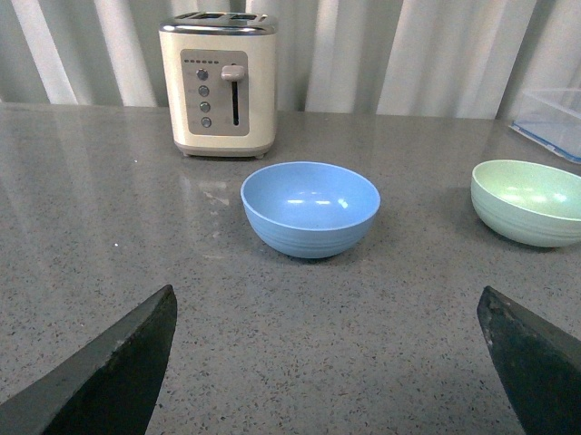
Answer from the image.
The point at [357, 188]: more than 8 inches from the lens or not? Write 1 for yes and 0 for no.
1
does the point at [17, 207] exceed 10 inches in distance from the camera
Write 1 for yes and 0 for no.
1
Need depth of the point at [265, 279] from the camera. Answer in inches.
13
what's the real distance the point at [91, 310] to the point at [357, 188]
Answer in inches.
11
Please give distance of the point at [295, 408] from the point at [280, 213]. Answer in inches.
9
